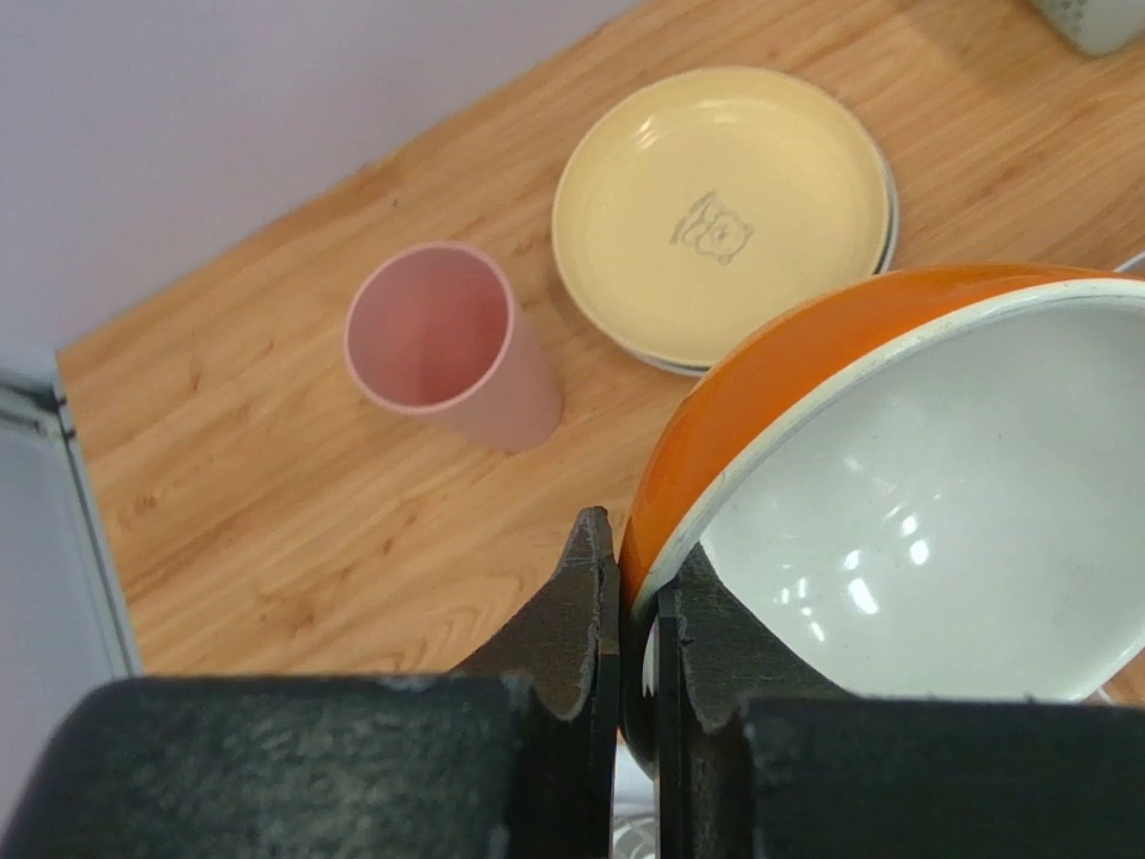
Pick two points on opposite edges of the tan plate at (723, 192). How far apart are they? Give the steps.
Real size: about 20.2 cm
Edge pixels: (567, 288), (859, 124)
Size in the image = sqrt((859 - 567)^2 + (288 - 124)^2) = 335 px
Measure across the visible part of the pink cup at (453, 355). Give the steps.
Real size: about 8.3 cm
Edge pixels: (371, 398), (524, 320)
Size in the image = sqrt((524 - 371)^2 + (398 - 320)^2) = 172 px
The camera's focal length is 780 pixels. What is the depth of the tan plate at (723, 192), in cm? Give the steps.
Depth = focal length * real size / size in the image = 780 * 20.2 / 335 = 47.0 cm
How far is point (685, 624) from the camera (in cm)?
9.0
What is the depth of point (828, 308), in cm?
11.8
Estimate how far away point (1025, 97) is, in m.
0.483
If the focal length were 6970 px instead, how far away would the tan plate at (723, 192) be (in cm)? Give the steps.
Depth = focal length * real size / size in the image = 6970 * 20.2 / 335 = 420.3 cm
